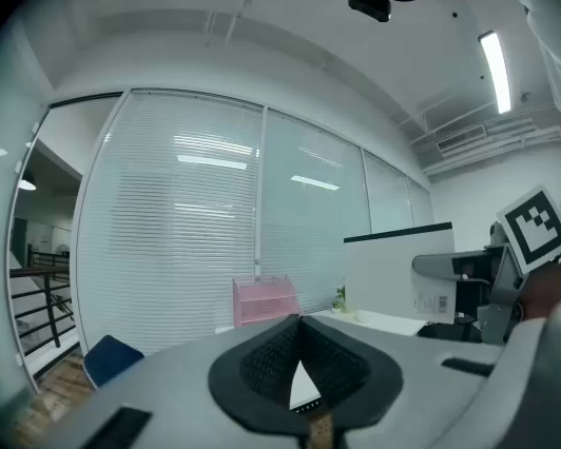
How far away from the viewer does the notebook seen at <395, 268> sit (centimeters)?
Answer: 20.4 cm or so.
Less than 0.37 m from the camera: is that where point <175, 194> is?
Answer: nope
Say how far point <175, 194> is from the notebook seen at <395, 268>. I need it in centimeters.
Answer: It's about 104.5 cm.
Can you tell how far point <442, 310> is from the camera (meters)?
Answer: Roughly 0.132 m from the viewpoint.
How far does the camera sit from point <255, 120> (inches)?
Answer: The depth is 46.0 in.
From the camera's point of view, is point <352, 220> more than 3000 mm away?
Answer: nope
